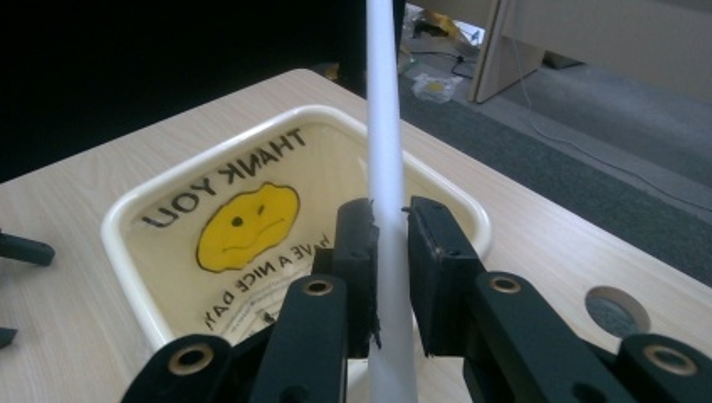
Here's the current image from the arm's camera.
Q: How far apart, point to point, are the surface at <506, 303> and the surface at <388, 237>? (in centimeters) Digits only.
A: 4.0
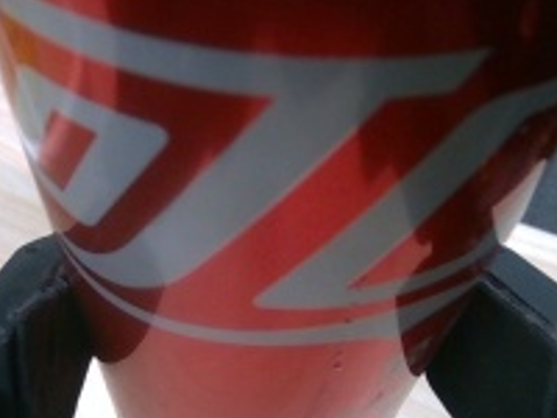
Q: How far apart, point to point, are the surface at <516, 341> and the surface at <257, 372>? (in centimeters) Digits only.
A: 3.4
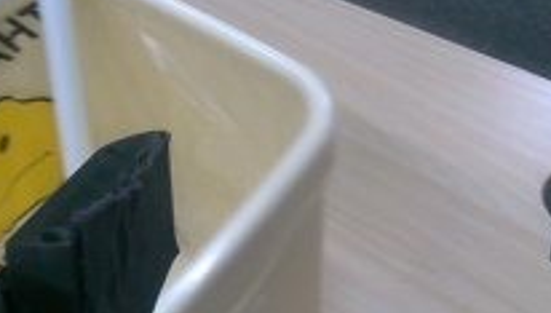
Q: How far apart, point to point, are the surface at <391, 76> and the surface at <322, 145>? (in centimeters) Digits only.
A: 23.5
